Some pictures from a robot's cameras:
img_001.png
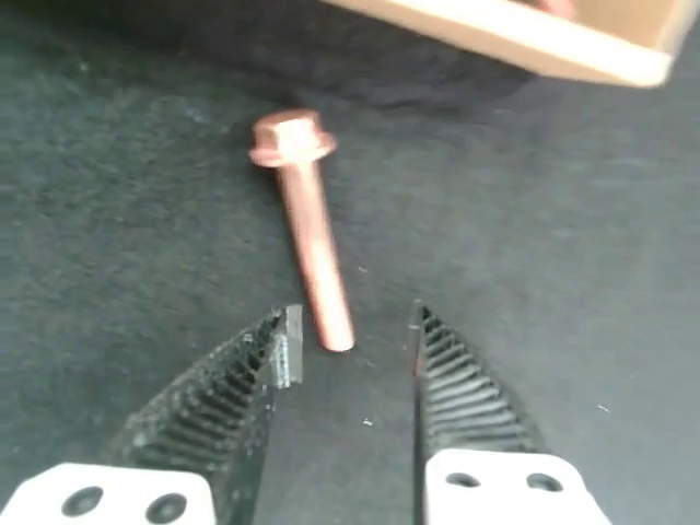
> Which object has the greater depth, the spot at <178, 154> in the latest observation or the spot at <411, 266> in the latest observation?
The spot at <411, 266> in the latest observation
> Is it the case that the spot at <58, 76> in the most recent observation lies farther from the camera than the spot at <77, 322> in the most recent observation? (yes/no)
No
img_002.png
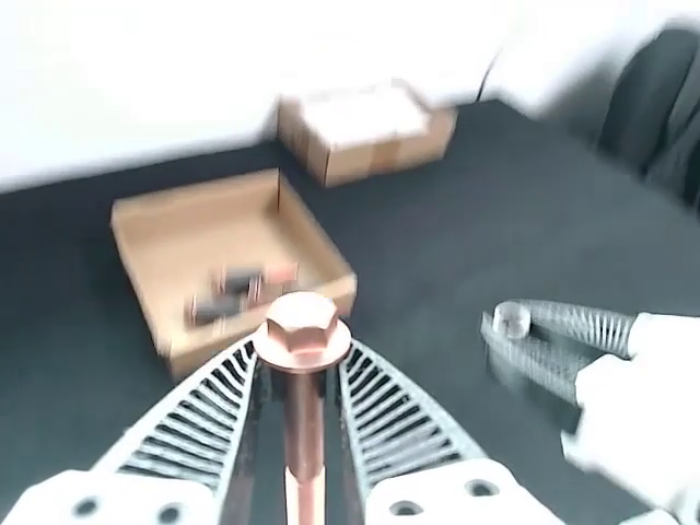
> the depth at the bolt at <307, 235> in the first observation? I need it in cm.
13.5 centimeters
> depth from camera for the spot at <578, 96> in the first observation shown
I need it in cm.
13.9 centimeters
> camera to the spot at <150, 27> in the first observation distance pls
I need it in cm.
11.5 centimeters
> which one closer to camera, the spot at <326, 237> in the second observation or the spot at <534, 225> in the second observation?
The spot at <326, 237> in the second observation
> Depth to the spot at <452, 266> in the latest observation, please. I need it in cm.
53.4 centimeters
